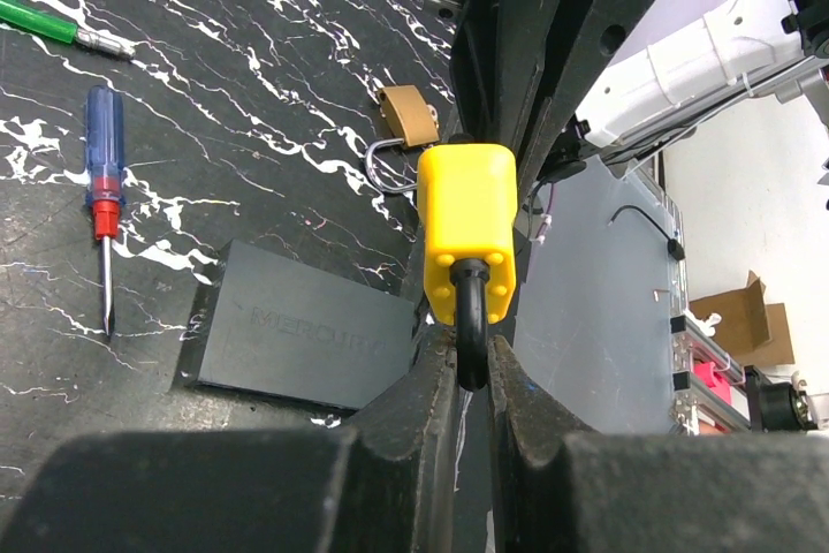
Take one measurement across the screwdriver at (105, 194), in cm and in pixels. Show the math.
True size ≈ 16.2 cm
Edge pixels: (104, 85), (107, 336)
Size in the image = √((107 - 104)² + (336 - 85)²) = 251 px
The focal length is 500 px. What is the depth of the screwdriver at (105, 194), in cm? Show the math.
Depth = focal length · true size / size in the image = 500 · 16.2 / 251 = 32.3 cm
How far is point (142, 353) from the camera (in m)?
0.30
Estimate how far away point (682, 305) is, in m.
0.94
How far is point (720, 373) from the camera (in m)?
0.93
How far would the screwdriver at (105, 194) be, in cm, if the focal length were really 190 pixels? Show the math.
Depth = focal length · true size / size in the image = 190 · 16.2 / 251 = 12.3 cm
